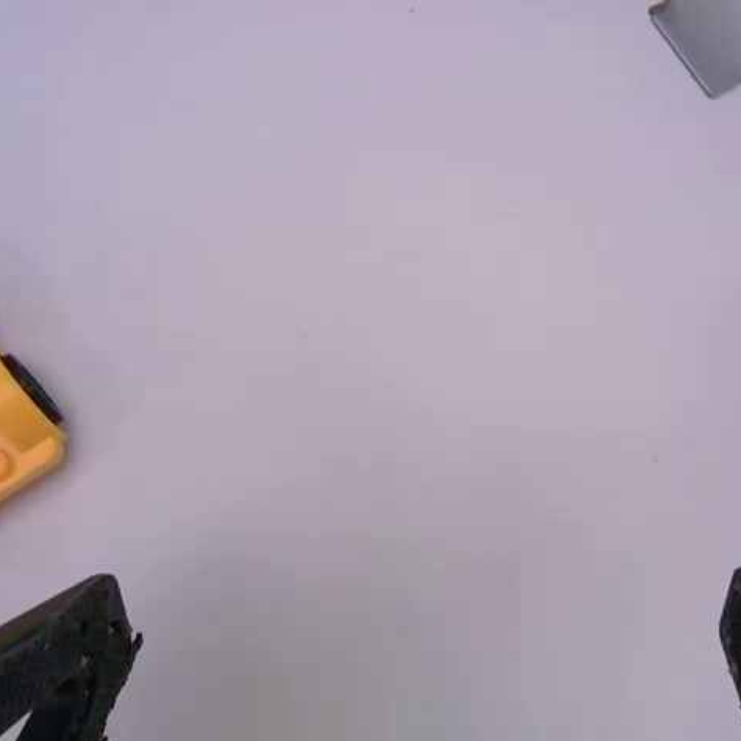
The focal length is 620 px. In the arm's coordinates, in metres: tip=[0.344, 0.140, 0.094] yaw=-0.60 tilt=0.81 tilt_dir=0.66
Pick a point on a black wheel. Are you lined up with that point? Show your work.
Black wheel: at (11, 363)
Where the gripper would land if it went straight down: (316, 591)
Offset right in the image ≈ -0.100 m
Offset up in the image ≈ 0.067 m
Image right, in the arm's axes = (cos(yaw), sin(yaw)) = (cos(-0.60), sin(-0.60)) = (0.825, -0.565)
Image up, in the arm's axes = (-sin(yaw), cos(yaw)) = (0.565, 0.825)
Move = offset right * image right + offset up * image up = -0.100 * (0.825, -0.565) + 0.067 * (0.565, 0.825) = (-0.045, 0.112) m
New position = tip + move = (0.344, 0.140) + (-0.045, 0.112) = (0.299, 0.252) m
Length of the move = sqrt((-0.045)^2 + 0.112^2) = 0.121 m
Lined up (within 0.02 m)? 0.121 >= 0.02, so no
